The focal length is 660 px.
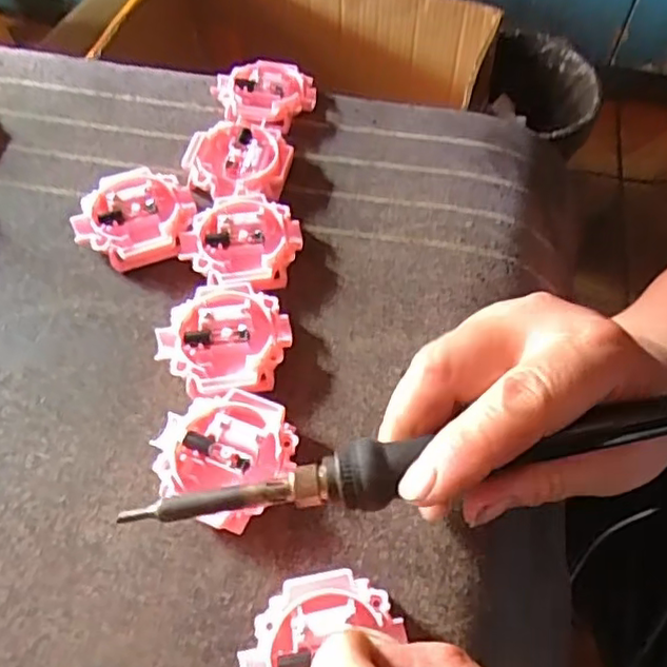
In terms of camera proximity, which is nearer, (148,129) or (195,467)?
(195,467)

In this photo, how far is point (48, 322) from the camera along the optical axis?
310 mm

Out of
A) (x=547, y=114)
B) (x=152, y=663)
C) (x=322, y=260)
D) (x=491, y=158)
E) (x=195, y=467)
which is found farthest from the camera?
(x=547, y=114)

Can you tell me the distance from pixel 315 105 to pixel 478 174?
0.102 metres

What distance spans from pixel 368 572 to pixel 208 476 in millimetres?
71

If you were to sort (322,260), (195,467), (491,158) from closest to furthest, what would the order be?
(195,467), (322,260), (491,158)

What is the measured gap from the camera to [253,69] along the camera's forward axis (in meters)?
0.381

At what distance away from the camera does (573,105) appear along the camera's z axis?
1.092 meters

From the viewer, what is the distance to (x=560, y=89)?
108.1 centimetres

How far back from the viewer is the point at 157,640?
238 millimetres

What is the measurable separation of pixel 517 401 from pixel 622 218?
122.1 cm

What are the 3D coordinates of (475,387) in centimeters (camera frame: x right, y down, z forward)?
(4.8, 1.8, 21.7)

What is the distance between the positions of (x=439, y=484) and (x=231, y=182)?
0.216 m

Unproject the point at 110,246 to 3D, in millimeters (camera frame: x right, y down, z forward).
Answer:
(-102, -41, 316)

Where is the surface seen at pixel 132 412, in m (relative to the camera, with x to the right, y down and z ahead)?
(-0.084, 0.033, 0.286)

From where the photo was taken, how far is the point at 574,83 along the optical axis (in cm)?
106.1

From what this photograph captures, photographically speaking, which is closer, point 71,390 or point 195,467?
point 195,467

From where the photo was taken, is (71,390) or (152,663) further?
(71,390)

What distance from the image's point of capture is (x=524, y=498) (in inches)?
8.46

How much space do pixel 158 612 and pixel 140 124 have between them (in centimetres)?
25.7

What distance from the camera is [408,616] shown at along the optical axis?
9.37 inches

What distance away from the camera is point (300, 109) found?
369mm

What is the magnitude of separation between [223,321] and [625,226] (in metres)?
1.191
